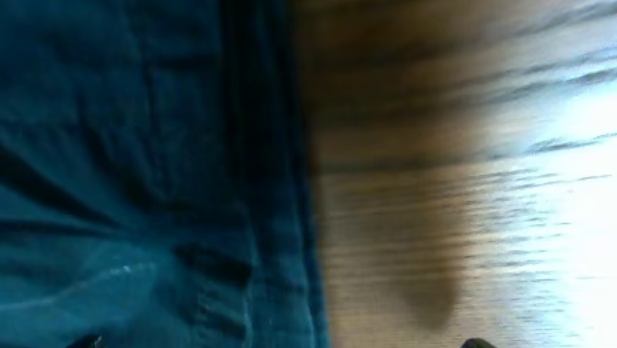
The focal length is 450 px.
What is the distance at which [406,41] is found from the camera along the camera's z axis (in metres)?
0.071

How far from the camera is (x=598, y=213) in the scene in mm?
83

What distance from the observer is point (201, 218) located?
9.3 centimetres

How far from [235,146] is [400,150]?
3.0 cm

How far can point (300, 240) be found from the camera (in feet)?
0.311

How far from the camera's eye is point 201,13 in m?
0.073

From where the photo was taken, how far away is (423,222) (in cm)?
8.9

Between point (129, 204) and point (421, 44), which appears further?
point (129, 204)

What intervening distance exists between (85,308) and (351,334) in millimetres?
71

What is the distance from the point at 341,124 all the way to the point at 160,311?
6.9cm

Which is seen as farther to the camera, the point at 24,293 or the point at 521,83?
the point at 24,293

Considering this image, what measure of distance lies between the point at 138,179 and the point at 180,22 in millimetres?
34

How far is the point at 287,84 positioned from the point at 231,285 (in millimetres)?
50

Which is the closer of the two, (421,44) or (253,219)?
(421,44)

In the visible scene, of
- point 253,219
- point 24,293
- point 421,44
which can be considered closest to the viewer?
point 421,44

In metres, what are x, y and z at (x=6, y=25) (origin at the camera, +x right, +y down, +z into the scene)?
(-0.054, -0.027, 0.077)

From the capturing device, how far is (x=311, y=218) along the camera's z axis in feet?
0.301

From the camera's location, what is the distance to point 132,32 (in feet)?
0.248

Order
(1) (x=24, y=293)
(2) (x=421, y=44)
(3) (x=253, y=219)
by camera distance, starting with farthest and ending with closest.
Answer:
(1) (x=24, y=293) > (3) (x=253, y=219) > (2) (x=421, y=44)

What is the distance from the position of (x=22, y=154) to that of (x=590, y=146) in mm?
108

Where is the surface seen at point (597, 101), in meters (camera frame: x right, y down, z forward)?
(0.045, -0.011, 0.073)

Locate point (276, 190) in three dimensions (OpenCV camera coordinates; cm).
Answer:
(-0.6, 0.3, 8.9)

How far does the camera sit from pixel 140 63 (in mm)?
78
